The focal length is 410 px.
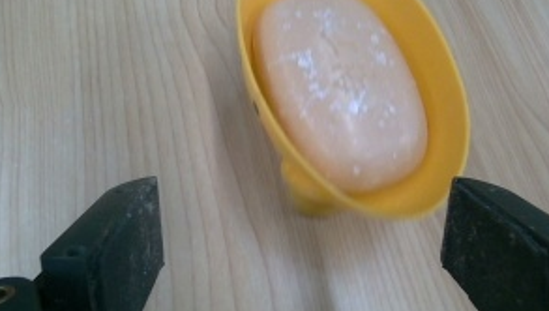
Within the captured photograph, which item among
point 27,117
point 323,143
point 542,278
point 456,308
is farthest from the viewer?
point 27,117

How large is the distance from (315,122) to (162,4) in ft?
0.42

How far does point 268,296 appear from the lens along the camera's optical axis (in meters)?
0.16

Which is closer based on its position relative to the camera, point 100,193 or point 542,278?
point 542,278

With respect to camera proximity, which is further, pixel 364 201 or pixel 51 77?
pixel 51 77

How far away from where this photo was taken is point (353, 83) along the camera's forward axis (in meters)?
0.15

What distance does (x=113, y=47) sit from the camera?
0.21m

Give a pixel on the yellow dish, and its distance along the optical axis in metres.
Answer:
(445,98), 0.155 metres

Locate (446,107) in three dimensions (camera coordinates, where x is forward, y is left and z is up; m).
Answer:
(0.154, -0.065, 0.018)

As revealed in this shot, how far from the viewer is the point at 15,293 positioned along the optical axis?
0.203 feet

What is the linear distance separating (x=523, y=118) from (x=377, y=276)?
0.12m

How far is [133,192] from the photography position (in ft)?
0.29

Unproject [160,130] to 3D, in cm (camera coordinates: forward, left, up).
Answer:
(19.1, 5.3, 1.2)

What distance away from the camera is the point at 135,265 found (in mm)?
82

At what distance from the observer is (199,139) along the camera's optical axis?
19.1 centimetres

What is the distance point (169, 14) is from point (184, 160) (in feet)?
0.28

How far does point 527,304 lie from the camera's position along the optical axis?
0.07 m

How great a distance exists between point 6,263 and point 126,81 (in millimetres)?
96
